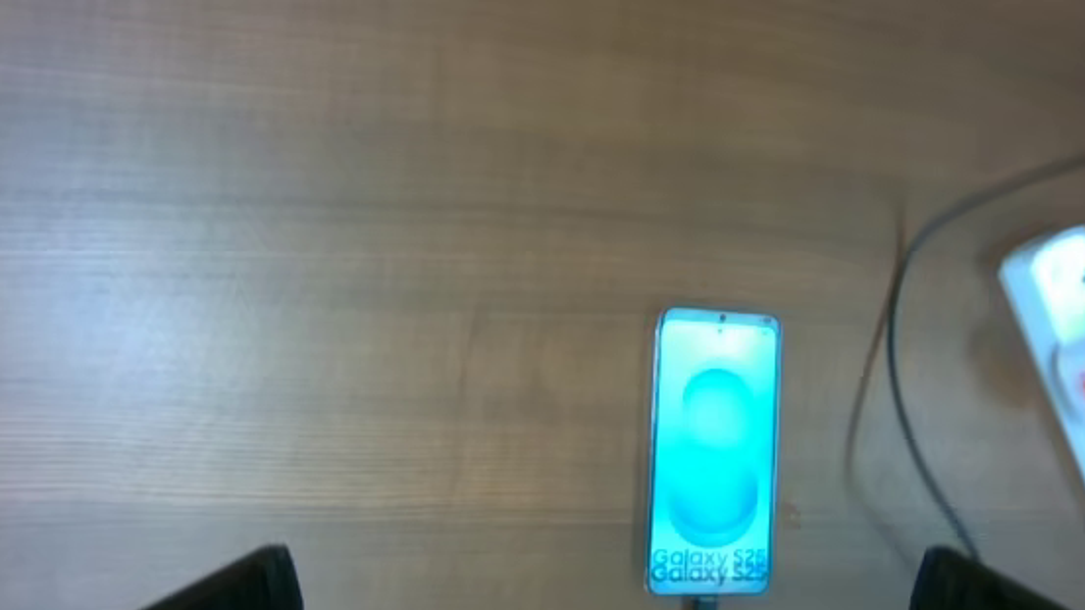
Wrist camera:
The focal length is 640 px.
Operator: Which way does the phone travel if it's shoved inward, toward the photo's middle, left or right?
Robot: left
Operator: Would pulling the phone to the left bring it closer to the centre of the photo?
Robot: yes
